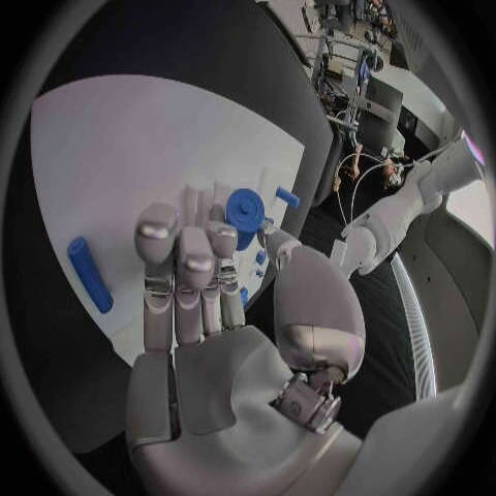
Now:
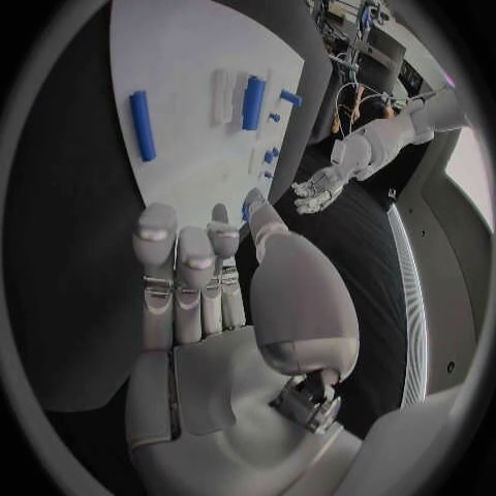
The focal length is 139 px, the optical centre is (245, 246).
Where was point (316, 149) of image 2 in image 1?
[318, 209]
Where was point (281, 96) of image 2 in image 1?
[277, 195]
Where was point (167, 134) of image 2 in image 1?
[125, 291]
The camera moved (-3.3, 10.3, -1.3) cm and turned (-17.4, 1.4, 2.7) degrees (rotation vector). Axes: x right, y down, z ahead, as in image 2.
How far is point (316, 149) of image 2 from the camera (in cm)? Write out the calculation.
In image 1: (318, 209)
Lens distortion: too large to triangulate
Depth: about 227.2 cm
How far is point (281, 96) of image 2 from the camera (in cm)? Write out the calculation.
In image 1: (277, 195)
Lens distortion: too large to triangulate
Depth: about 22.0 cm
